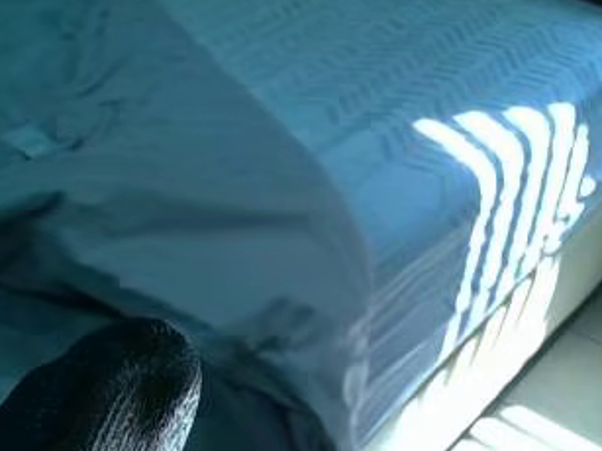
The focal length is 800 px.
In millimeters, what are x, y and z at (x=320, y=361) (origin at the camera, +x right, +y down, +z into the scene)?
(12, 83, 474)

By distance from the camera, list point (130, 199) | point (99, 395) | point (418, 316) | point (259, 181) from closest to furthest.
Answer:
point (99, 395)
point (130, 199)
point (259, 181)
point (418, 316)

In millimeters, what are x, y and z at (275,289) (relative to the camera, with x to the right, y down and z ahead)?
(-15, 39, 478)

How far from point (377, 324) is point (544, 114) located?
0.30 m

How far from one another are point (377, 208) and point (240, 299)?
21.2cm

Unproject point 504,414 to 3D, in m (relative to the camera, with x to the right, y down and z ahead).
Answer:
(0.271, 0.253, 1.026)

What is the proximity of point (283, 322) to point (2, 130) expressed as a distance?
1.171 ft

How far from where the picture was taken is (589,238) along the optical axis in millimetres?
965

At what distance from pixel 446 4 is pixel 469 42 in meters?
0.10

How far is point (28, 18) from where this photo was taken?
3.023ft

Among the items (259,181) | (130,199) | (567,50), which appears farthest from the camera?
(567,50)

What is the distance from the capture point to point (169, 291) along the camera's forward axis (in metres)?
0.45

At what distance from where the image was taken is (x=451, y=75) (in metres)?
0.81

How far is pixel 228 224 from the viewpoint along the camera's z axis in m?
0.50

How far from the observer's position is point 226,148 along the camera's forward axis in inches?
24.55

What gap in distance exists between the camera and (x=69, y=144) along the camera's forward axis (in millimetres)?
625

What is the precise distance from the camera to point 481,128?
0.74 metres

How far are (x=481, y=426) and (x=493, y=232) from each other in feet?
1.26

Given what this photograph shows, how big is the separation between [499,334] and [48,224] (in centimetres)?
54.4

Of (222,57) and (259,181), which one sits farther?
(222,57)

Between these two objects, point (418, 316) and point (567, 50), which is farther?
point (567, 50)

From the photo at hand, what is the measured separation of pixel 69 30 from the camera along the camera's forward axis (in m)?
0.88

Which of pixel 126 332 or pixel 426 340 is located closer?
pixel 126 332
